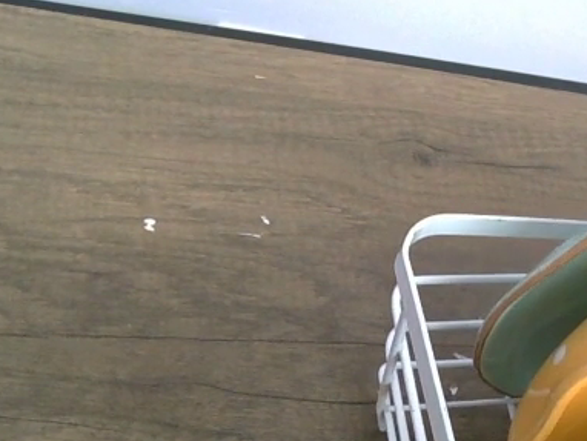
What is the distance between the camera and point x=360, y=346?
approx. 303 mm
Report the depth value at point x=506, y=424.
approx. 287 mm
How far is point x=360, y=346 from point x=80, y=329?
approx. 134 mm
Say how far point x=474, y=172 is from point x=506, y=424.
approx. 173 mm
